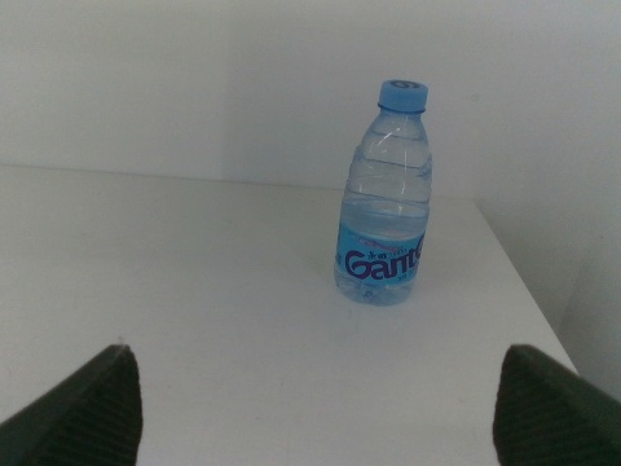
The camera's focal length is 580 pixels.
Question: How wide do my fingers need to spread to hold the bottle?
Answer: 5.9 cm

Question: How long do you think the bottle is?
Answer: 16.1 cm

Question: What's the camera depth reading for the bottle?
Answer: 40.8 cm

